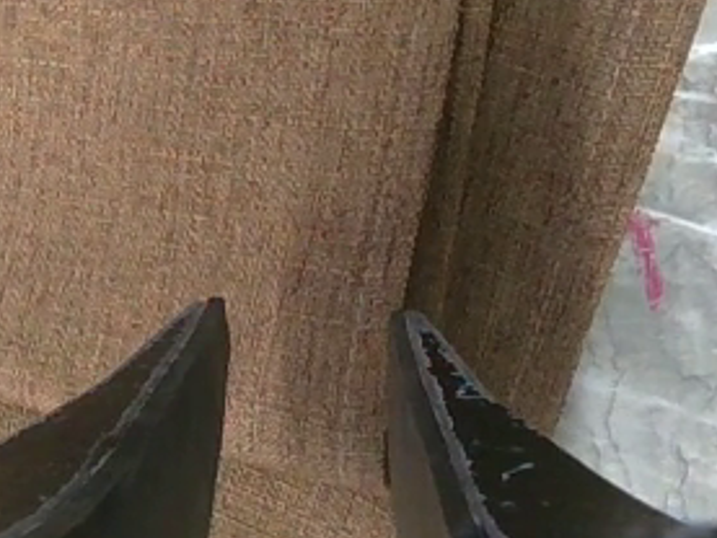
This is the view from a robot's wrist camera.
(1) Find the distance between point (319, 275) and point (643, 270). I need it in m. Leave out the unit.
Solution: 0.055
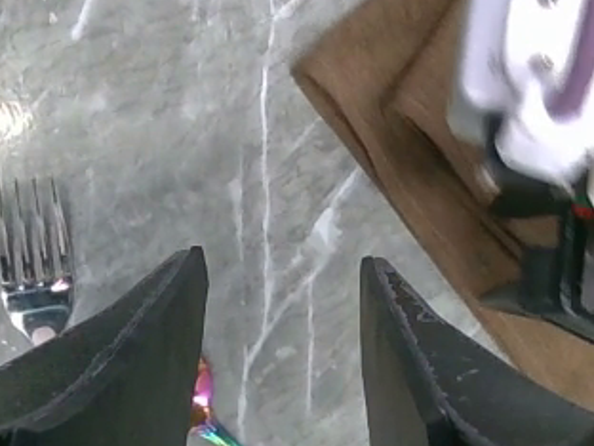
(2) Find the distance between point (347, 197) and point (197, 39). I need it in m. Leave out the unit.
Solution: 0.094
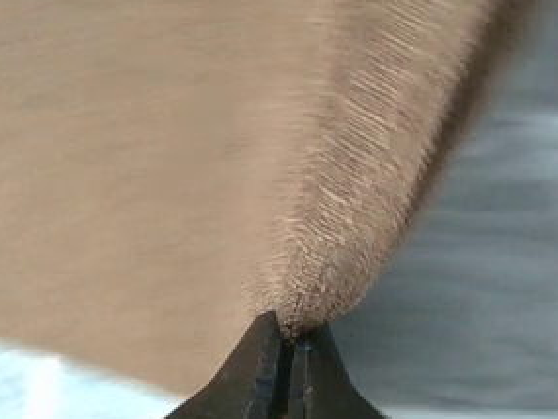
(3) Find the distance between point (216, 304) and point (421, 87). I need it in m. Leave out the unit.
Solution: 0.110
